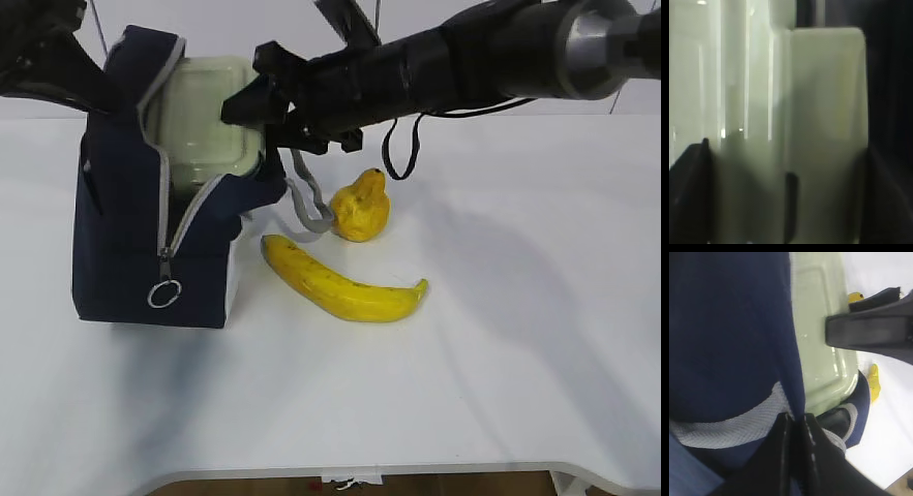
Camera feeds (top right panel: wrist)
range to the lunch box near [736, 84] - 9.6 centimetres
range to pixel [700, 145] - 11.0 centimetres
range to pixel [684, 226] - 8.5 centimetres
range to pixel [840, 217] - 9.8 centimetres
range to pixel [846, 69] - 9.1 centimetres
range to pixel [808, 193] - 9.3 centimetres
